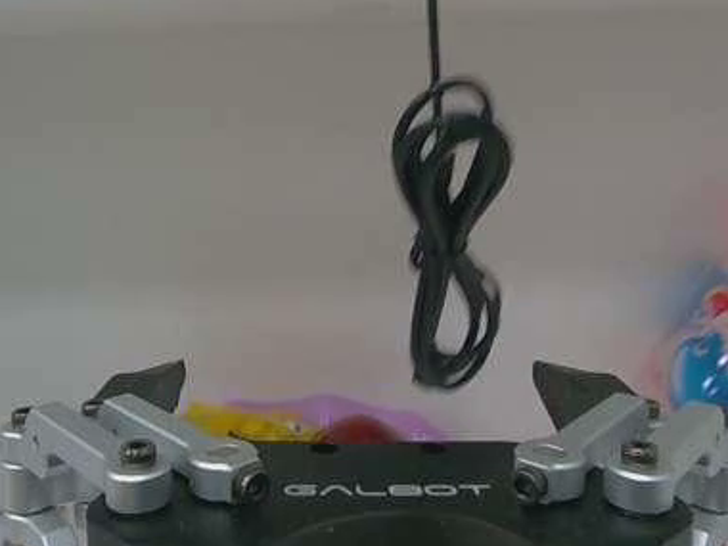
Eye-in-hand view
How far is point column 159, row 271 located from point column 497, row 43 (millimeters)? A rough figure will do. Use a full sentence. -> From point column 159, row 271 to point column 497, row 43 it is 289 mm.
depth of point column 619, row 179
Answer in millimeters. A rough figure will do. Use a full sentence. -> Seen from the camera, point column 619, row 179 lies at a depth of 536 mm.
Looking at this photo, what's the depth of point column 10, row 301 (millimeters)? A rough figure will do. Use a full sentence. -> From where the picture was taken, point column 10, row 301 is about 544 mm away.
Guess how far point column 62, row 374 is from the lens. Answer in millimeters. A rough figure will do. Use a full sentence. -> Point column 62, row 374 is at a depth of 560 mm.
What's the camera's distance to point column 497, row 43 (millimeters)? A rough figure will do. Use a full sentence. -> Seen from the camera, point column 497, row 43 lies at a depth of 507 mm.
Tell me the distance between the camera and point column 384, row 409. Answer in millimeters. A rough figure will do. Use a full sentence. -> Relative to the camera, point column 384, row 409 sits at a depth of 573 mm.
Quick one: depth of point column 159, row 271 (millimeters)? A rough figure will do. Use a full sentence. -> The z-distance from the camera to point column 159, row 271 is 542 mm.
